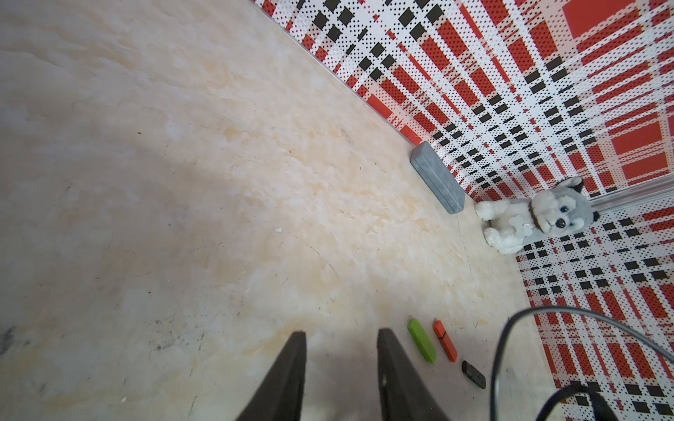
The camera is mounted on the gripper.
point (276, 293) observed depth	9.0 inches.
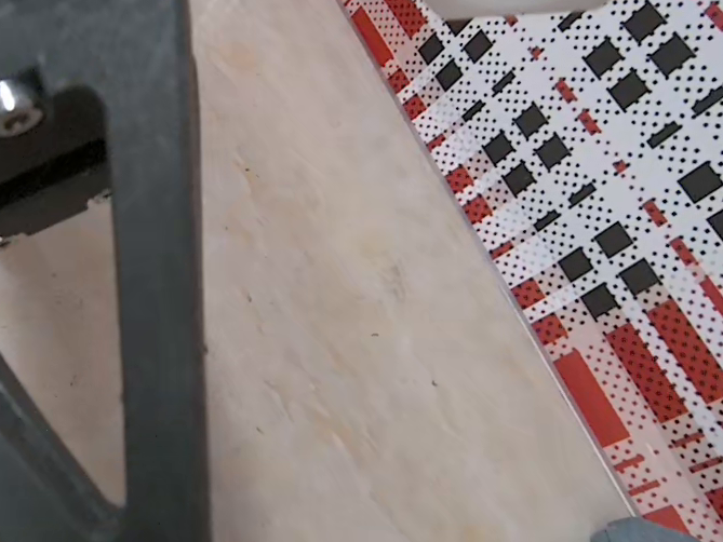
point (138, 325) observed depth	3.3 inches.
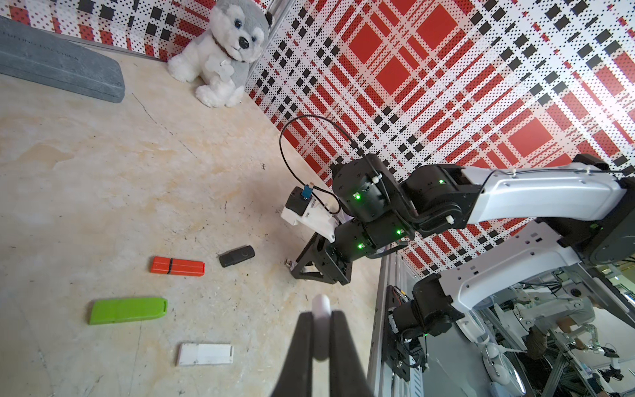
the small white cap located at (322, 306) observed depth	4.0 inches.
